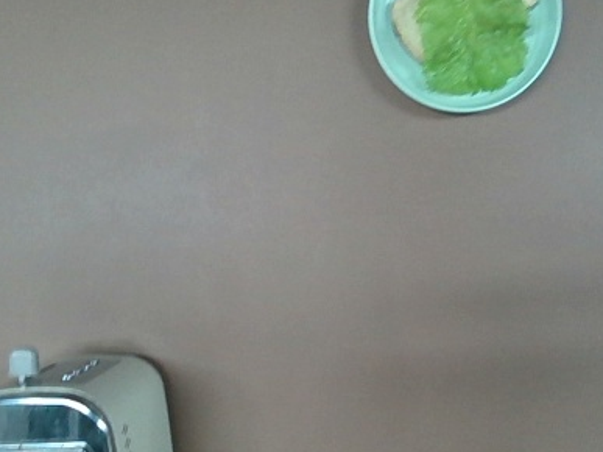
- Looking at this photo, what's the depth of the spot at pixel (366, 318)?
- The spot at pixel (366, 318) sits 66.7 centimetres from the camera.
- Estimate the distance between the camera and the spot at pixel (482, 175).
- Along the camera's viewing axis, the spot at pixel (482, 175) is 66.2 centimetres out.
- How far does the camera sit from the spot at pixel (589, 381)?
- In this image, the depth of the spot at pixel (589, 381) is roughly 65.3 centimetres.
